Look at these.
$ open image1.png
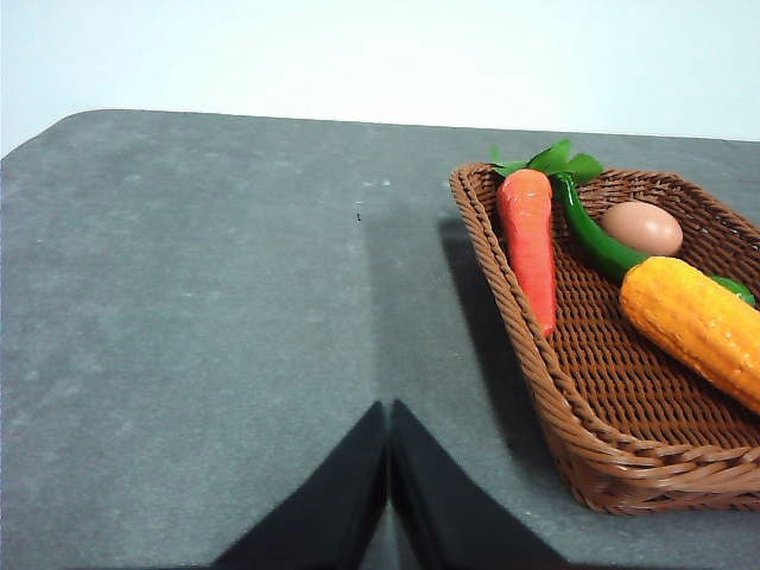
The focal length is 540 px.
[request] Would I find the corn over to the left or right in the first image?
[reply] right
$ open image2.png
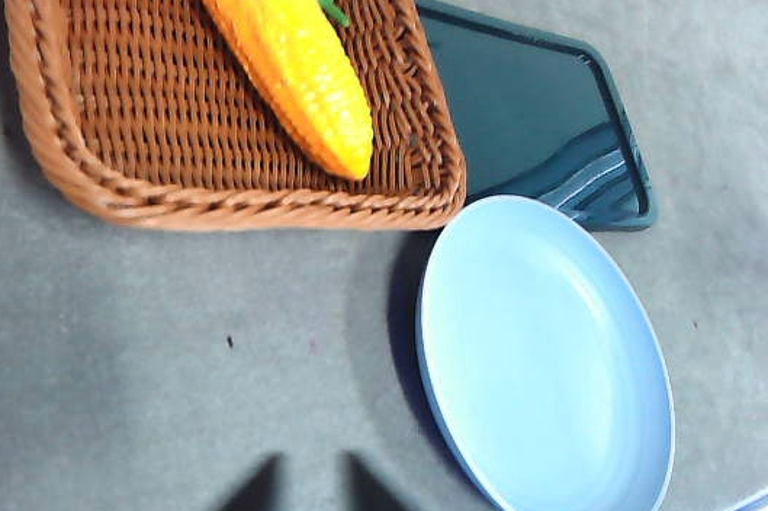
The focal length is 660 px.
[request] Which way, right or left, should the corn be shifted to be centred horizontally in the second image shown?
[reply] right
